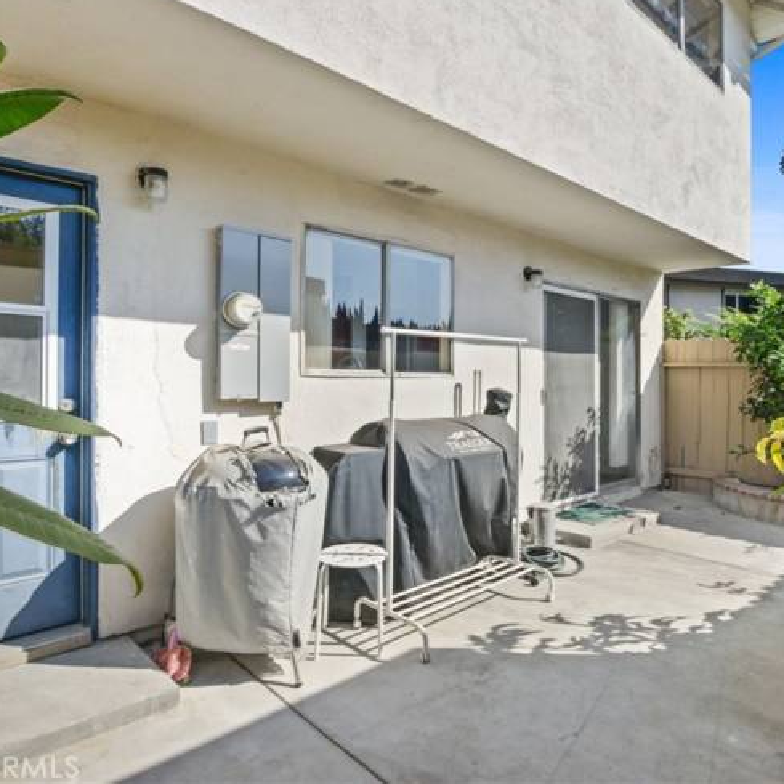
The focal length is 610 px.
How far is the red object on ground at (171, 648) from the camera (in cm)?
311.3
